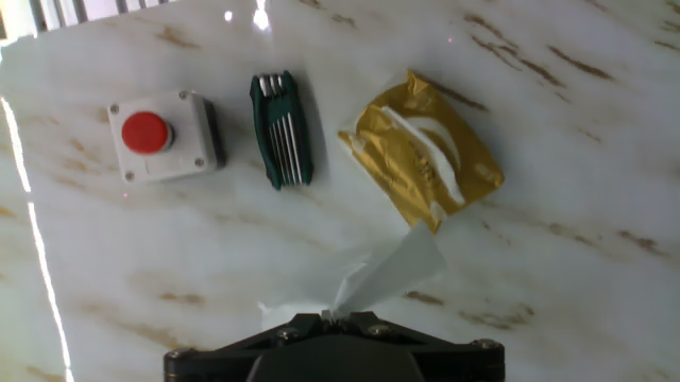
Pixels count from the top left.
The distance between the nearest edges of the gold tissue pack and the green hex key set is 3 centimeters.
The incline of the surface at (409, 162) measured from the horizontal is 50°.
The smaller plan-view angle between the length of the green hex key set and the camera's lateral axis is 78°.
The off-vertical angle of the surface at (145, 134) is 89°.
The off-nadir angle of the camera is 2°.
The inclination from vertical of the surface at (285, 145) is 88°.
